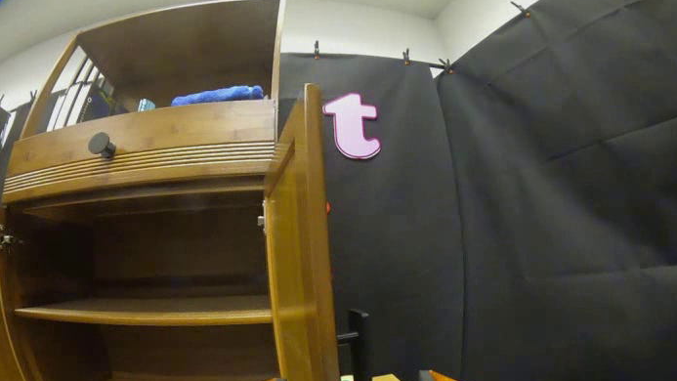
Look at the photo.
between the cabinet near (148,150) and the surface at (136,262) which is further from camera
Reply in plain English.
Answer:
My answer is the surface at (136,262).
What depth does the camera see the blue cloth near (218,95) at in millimetres? Reply in plain English.
Answer:
Estimated at 541 mm.
I'd like to know the distance between the cabinet near (148,150) and the surface at (379,88). Give it in millimetres. Reply in plain English.
Answer:
Straight line: 1066 mm.
What is the distance between the blue cloth near (218,95) and the surface at (136,262), measured point to point in millimetres? Reply in plain English.
Answer:
The distance is about 549 mm.
Given the surface at (183,321) and the surface at (122,64), return the one farther from the camera. Reply in plain English.
Answer:
The surface at (122,64) is the farther one.
Say the depth of the surface at (133,58). Give it in millimetres. Reply in plain English.
Answer:
743 mm or so.
distance camera the surface at (379,88)
Give it in millimetres. Reply in plain English.
Answer:
It's 1297 mm away.
How far is the surface at (420,37) from me, looking through this camera in millimetres? Reply in plain English.
Answer:
The depth is 2461 mm.
